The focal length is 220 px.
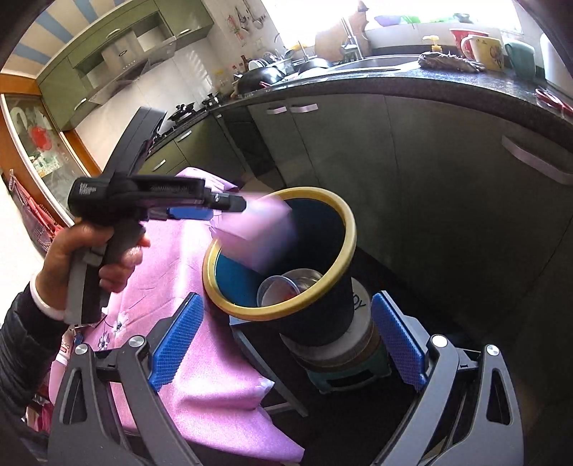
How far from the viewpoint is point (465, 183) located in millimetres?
298

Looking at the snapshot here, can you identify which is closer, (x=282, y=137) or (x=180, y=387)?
(x=180, y=387)

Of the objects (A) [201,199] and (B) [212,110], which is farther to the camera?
(B) [212,110]

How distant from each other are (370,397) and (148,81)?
112.16 inches

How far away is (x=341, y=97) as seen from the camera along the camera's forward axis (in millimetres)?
437

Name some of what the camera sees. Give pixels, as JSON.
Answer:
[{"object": "floor", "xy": [358, 422]}, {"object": "dark counter", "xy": [447, 84]}, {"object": "window", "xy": [411, 14]}]

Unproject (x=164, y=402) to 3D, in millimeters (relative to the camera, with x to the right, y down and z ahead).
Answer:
(-115, 158, 144)

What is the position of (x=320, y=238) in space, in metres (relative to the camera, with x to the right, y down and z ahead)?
(0.064, 0.003, 0.391)

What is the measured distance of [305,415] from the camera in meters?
0.60

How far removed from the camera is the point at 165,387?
155 millimetres

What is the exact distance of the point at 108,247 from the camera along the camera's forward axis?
151mm

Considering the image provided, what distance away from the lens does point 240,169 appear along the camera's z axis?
6.378ft

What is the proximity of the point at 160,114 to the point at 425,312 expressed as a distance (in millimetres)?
897

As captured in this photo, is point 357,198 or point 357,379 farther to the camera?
point 357,198

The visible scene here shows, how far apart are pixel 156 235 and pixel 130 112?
2.16 m

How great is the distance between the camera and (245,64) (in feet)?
4.66

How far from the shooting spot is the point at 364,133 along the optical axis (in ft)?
1.53

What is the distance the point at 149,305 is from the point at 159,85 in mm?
2366
